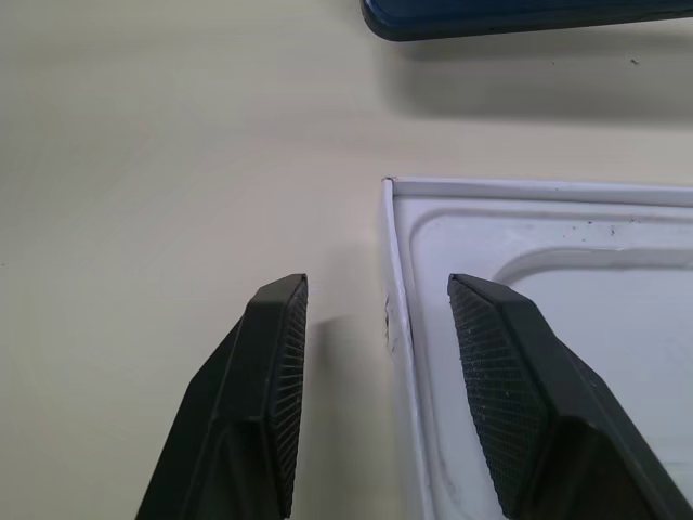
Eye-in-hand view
**How do pixel <291, 418> and pixel <500, 251> compare, which is closer to the camera?**
Pixel <291, 418>.

**Next, the distance between pixel <291, 418> and pixel <487, 264>. Give it in centimetres.**
7.1cm.

**Need depth of pixel <487, 264> from the camera. Give it in centimetres.**
11.8cm.

**Tell me the distance between the camera and pixel <648, 258>. Give it in centimetres.**
12.3cm.

**Straight-line distance, pixel <447, 198> to pixel <349, 269>, in centimetres?**
3.6cm.

